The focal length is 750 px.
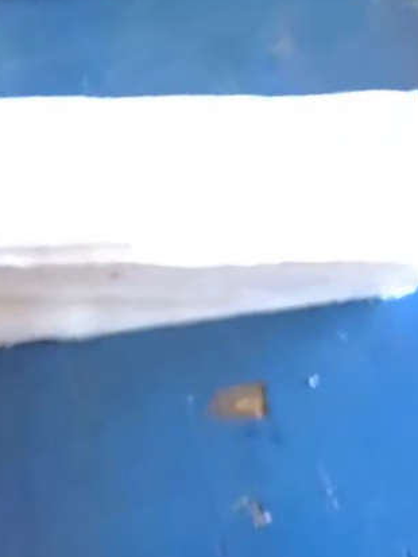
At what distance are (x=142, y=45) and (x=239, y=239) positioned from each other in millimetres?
175

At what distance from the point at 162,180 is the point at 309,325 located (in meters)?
0.113

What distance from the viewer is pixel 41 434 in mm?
376

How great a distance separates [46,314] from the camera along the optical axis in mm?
382

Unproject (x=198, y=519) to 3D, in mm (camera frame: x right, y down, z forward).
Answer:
(-5, 120, 369)

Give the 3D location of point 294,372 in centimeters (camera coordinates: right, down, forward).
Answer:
(4.6, 5.1, 40.3)

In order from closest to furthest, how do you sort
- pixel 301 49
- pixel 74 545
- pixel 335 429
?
pixel 74 545, pixel 335 429, pixel 301 49

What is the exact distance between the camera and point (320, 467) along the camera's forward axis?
0.386m

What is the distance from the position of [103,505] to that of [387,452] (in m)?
0.149

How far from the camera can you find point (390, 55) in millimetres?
487

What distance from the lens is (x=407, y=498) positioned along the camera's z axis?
0.383m

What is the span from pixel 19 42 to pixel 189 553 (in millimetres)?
327

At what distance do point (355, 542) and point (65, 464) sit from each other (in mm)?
149

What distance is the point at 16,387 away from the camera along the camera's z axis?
0.385m

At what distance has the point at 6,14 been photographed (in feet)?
1.589

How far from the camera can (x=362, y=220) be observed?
39.2 cm

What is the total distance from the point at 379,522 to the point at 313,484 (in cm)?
3.7

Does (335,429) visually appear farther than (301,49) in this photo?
No

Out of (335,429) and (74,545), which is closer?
(74,545)

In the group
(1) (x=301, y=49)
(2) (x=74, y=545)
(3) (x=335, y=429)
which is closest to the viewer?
(2) (x=74, y=545)

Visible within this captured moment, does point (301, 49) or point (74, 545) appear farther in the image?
point (301, 49)

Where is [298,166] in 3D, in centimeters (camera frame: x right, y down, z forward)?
(4.8, -5.9, 40.2)

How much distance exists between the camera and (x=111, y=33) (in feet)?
1.599
